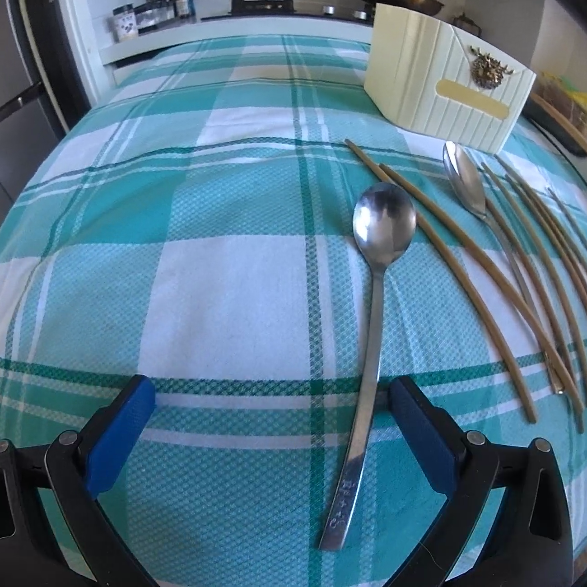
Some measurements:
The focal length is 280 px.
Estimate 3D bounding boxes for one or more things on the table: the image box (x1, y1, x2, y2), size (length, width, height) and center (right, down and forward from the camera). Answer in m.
1. metal spoon: [319, 182, 416, 550], [0.165, 0.029, 0.030], [0.037, 0.026, 0.102] m

